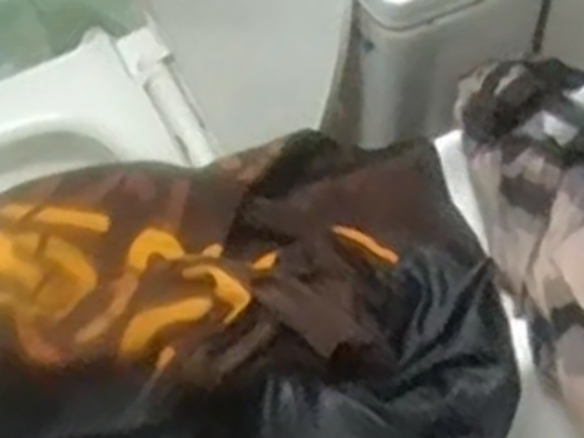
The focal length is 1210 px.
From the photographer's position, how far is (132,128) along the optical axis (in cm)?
125.3

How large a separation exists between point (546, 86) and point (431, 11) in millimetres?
216

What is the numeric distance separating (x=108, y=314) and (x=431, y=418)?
17.1 cm

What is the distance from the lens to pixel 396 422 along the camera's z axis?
58.4 cm

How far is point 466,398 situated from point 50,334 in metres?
0.210

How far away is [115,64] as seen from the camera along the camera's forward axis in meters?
1.260

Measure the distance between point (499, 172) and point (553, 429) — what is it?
0.593ft

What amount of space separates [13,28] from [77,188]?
89.7cm

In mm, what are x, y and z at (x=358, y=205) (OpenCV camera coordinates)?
(40, -8, 723)

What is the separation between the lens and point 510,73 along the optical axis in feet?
2.276

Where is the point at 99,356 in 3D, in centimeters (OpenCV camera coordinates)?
(-9.7, 7.0, 61.0)

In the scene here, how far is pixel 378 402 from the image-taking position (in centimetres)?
58.5

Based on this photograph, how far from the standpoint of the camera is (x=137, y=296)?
608mm

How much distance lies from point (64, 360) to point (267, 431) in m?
0.112

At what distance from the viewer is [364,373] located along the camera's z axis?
57.8 centimetres

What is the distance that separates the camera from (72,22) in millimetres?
1552

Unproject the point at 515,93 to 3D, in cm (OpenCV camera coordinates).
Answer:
(12.6, -7.0, 68.5)

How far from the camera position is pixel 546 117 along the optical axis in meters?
0.677
